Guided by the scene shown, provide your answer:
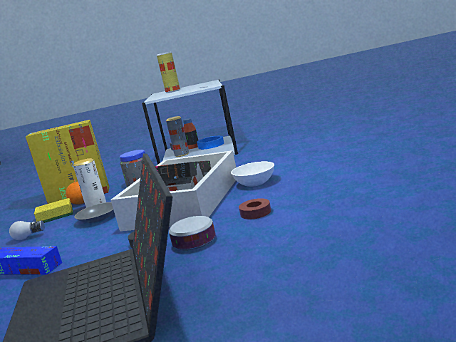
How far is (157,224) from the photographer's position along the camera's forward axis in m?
0.582

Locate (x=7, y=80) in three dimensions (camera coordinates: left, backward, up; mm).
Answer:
(2114, -4325, 871)

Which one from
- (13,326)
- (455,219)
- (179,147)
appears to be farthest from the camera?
(179,147)

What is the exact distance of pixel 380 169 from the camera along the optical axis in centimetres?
103.2

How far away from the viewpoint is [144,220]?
2.331 ft

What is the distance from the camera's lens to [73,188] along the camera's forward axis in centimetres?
124.1

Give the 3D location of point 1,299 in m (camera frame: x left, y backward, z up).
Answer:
(0.397, -0.789, -0.225)

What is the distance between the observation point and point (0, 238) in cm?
112.4

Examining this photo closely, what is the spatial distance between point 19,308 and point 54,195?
62.6 cm

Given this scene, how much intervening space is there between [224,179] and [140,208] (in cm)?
33.9

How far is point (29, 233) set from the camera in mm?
1066

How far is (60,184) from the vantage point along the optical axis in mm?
1297

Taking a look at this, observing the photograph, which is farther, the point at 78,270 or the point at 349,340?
the point at 78,270

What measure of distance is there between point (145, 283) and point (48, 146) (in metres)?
0.772

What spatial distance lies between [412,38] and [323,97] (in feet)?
9.937

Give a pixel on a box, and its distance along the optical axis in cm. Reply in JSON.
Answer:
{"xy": [182, 169], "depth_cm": 96.8}

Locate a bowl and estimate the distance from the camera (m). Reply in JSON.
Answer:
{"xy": [95, 212], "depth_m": 1.144}

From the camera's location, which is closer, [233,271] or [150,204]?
[150,204]

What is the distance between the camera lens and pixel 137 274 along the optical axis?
74.0cm
